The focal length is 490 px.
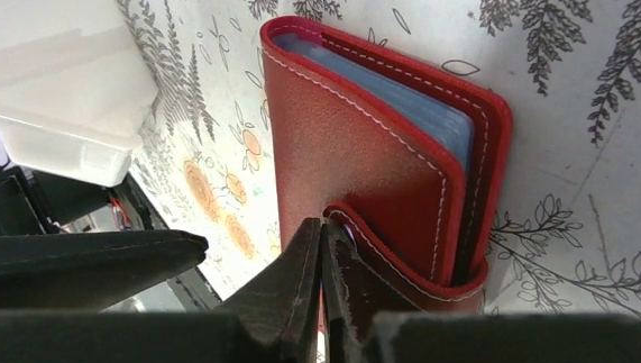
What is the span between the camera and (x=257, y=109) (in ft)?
0.605

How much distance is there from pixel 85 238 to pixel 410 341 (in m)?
0.098

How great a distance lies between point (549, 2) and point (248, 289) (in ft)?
0.239

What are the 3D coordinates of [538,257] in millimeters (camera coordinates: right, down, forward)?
(49, 17, 108)

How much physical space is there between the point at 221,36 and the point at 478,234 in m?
0.123

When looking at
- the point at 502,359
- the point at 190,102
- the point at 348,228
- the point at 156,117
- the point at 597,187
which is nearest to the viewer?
the point at 502,359

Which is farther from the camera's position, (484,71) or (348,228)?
(348,228)

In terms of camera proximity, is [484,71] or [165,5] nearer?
[484,71]

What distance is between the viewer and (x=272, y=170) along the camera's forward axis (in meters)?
0.197

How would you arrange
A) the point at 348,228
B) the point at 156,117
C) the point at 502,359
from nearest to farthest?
the point at 502,359
the point at 348,228
the point at 156,117

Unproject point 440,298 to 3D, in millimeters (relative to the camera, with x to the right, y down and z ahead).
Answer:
(27, 26, 110)

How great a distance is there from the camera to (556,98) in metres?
0.088

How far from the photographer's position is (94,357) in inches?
1.27

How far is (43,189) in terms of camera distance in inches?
18.01

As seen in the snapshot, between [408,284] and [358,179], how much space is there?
2.7cm

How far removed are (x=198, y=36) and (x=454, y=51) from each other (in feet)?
0.422

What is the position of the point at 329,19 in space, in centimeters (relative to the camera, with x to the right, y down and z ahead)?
(0.2, -4.3, 12.8)

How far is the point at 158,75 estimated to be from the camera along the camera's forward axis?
0.259 metres

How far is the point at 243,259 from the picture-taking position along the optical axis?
0.918ft

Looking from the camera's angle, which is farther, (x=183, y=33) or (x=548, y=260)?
(x=183, y=33)

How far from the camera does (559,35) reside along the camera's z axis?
8.2 centimetres

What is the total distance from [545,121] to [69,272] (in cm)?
10.5

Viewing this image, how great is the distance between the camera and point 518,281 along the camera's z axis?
116mm
